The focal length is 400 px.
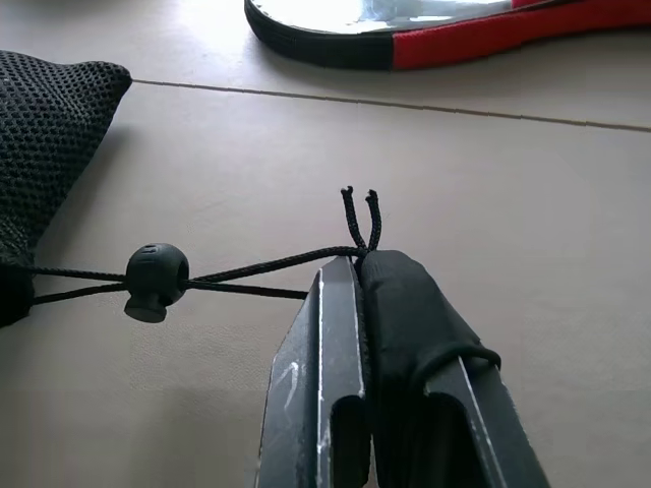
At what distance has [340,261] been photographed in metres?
0.087

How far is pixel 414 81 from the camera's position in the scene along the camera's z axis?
0.203m

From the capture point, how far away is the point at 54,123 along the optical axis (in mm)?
160

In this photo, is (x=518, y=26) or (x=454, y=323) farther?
(x=518, y=26)

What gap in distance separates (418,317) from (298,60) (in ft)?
0.648

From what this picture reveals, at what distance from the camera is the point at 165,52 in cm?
23.9

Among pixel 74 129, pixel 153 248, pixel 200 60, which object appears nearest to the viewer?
pixel 153 248

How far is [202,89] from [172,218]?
95 mm

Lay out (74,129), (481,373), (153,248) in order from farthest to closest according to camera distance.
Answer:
(74,129), (153,248), (481,373)

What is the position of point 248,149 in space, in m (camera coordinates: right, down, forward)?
(-0.032, -0.043, 0.183)

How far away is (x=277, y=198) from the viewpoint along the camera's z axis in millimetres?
161

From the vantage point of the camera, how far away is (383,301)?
6.9 centimetres

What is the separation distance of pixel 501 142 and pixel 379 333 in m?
0.141

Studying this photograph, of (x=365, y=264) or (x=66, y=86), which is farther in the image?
(x=66, y=86)

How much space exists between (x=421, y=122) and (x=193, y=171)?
0.344 ft

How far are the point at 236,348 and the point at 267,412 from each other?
62 mm

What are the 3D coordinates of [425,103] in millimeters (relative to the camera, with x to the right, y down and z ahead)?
(51, -68, 193)

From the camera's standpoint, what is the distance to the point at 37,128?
6.11 inches

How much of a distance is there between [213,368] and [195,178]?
8.9 centimetres

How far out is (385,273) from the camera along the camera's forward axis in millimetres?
76

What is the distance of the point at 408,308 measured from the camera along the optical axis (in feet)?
0.223

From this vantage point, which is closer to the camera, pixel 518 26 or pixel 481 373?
pixel 481 373

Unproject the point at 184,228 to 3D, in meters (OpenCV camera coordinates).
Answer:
(-0.051, -0.006, 0.154)
